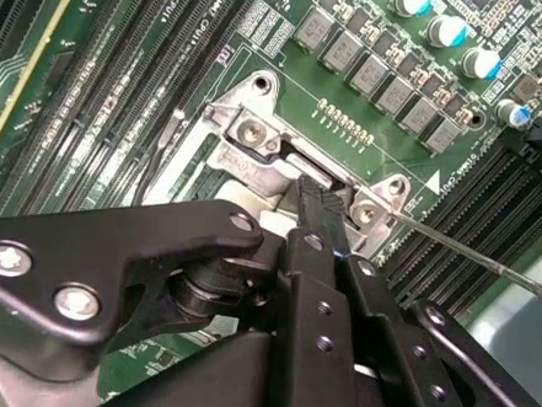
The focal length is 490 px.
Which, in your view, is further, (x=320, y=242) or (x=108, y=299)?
(x=320, y=242)

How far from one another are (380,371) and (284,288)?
2.6 cm

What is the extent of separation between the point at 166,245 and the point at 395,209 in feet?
0.303

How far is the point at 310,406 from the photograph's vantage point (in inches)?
2.66

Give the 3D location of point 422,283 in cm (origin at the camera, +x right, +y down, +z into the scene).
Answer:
(5.6, 2.9, 17.7)

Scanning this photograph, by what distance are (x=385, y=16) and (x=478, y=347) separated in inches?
3.75

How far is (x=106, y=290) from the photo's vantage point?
7.5 cm

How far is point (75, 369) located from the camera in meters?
0.067

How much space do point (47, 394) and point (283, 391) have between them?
3.3cm

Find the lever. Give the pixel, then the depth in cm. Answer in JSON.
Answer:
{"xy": [484, 263], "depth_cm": 17.1}

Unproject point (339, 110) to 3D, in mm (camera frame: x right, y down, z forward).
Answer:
(21, -29, 154)

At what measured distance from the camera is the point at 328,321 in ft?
0.298

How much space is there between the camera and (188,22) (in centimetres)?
14.2

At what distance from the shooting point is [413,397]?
8.2 centimetres

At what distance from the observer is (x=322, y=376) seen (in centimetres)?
7.5

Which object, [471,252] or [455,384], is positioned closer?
[455,384]

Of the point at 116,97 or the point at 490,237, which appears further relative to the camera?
the point at 490,237

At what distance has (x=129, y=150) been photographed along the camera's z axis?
153 mm
